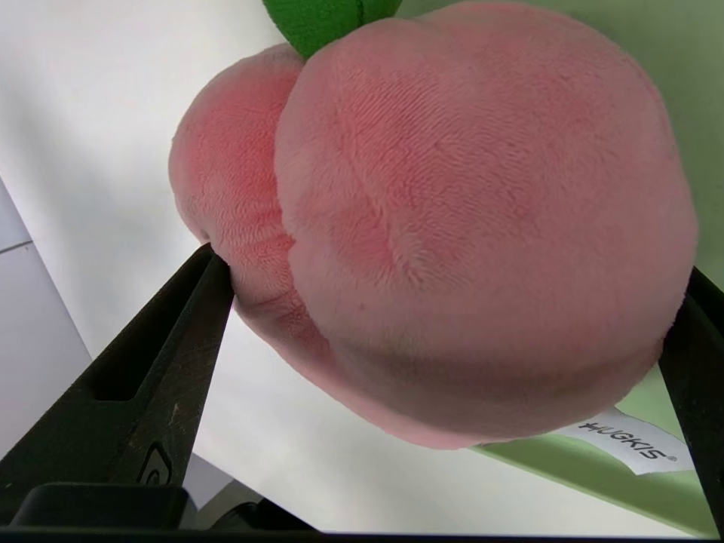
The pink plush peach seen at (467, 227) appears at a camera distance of 2.6 inches.
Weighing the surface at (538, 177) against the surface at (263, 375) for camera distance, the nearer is the surface at (538, 177).
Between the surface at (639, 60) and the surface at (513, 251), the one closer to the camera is the surface at (513, 251).
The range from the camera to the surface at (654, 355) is 3.5 inches.
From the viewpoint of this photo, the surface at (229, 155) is 3.6 inches away.
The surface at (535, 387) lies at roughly 3.0 inches from the camera.
